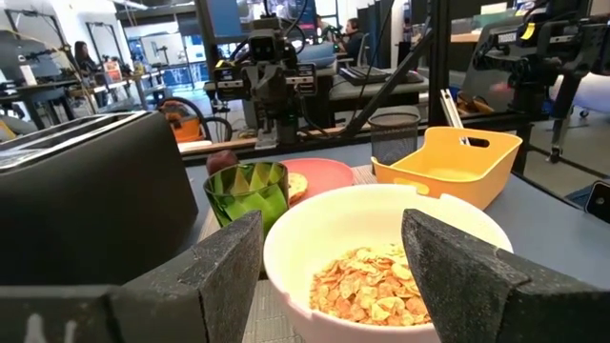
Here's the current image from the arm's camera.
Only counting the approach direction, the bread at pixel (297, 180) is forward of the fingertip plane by 39.3 cm.
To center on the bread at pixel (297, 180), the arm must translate left.
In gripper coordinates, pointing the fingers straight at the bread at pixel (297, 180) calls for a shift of 2.8 cm to the left and 13.4 cm down.
